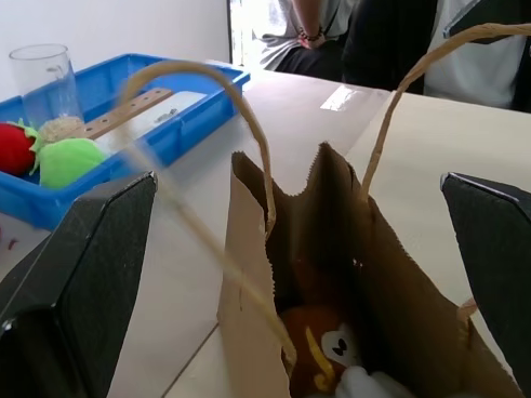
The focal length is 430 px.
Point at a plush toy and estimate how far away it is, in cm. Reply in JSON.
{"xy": [65, 159], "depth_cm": 43.2}
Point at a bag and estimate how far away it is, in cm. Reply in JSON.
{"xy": [334, 212], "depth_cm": 27.2}
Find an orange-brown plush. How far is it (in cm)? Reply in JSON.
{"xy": [322, 337], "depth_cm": 26.4}
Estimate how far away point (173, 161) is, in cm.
53.9
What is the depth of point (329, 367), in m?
0.25
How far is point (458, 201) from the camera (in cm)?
9.7
